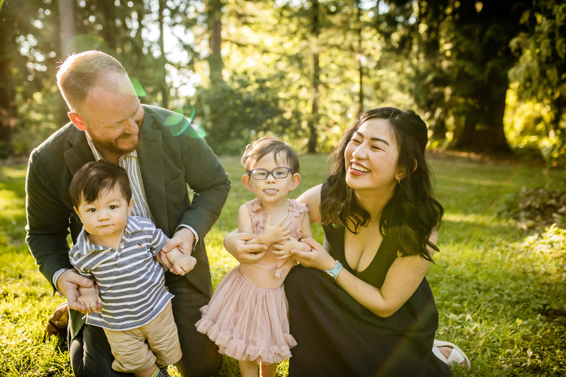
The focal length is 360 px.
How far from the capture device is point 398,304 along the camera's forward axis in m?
2.04

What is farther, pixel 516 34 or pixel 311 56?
pixel 311 56

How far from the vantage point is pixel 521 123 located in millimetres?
17266

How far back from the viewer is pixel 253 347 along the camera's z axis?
1.95m

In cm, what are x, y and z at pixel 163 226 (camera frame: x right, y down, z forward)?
(-77, 25, 232)

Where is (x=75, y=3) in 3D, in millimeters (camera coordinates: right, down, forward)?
(-5670, -5063, 9742)

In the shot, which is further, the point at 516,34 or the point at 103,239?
the point at 516,34

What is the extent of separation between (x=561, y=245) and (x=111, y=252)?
4.66 m

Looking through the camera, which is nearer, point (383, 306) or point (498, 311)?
point (383, 306)

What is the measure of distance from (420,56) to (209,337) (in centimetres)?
1173

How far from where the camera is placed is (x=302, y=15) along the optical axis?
48.2 ft

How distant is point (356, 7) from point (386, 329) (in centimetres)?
1481

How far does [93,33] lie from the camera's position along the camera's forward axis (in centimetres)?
1005

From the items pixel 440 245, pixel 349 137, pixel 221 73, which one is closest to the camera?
pixel 349 137

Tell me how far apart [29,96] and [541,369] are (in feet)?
53.0

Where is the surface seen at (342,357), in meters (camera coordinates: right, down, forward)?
(0.34, 0.97, 2.04)

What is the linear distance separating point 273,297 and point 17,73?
14.5 metres

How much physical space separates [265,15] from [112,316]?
18.6 m

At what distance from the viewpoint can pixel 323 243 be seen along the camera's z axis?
2.53 meters

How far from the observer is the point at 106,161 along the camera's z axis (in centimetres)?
200

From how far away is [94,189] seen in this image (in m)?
1.83

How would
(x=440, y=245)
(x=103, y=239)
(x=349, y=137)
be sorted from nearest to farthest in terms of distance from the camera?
(x=103, y=239) < (x=349, y=137) < (x=440, y=245)

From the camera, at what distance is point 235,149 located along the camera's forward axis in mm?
13211
